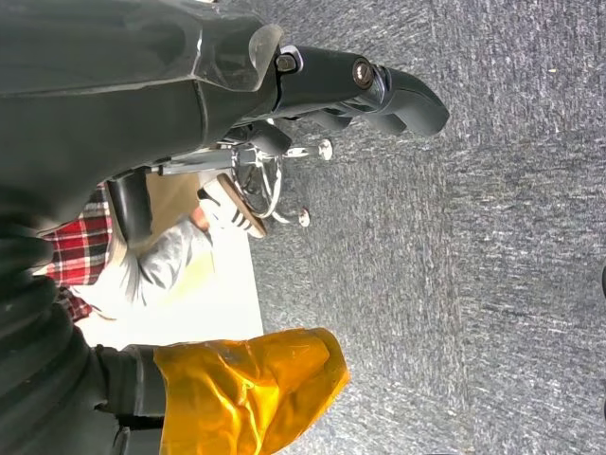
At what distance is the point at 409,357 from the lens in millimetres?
892

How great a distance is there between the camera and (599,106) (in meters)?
0.497

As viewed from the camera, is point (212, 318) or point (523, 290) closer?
point (523, 290)

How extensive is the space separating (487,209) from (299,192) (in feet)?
1.836

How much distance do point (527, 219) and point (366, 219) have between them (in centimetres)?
37.5

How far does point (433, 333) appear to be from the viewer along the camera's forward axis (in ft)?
2.693

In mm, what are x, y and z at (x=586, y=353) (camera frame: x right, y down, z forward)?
(422, 187, 570)

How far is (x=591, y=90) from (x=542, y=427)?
0.544m

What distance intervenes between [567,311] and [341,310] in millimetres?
574

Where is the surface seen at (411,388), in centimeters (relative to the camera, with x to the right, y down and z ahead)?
(24.8, 36.6, 90.8)

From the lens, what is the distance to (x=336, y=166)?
3.179 feet

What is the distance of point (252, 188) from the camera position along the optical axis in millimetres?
1236

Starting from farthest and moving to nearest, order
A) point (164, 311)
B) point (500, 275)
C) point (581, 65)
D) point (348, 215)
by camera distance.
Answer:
point (164, 311)
point (348, 215)
point (500, 275)
point (581, 65)

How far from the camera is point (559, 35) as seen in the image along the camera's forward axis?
1.712 ft

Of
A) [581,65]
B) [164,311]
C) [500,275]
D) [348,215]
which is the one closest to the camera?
[581,65]

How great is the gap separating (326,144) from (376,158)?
0.168 metres

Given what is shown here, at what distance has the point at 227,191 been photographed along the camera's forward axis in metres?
1.180

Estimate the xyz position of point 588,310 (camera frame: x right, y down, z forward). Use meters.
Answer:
(0.414, 0.120, 0.556)

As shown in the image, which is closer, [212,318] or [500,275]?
[500,275]

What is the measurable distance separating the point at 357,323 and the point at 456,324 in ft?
1.004

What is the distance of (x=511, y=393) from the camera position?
0.693 meters

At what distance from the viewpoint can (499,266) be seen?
66.4 cm

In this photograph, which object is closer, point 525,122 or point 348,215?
point 525,122
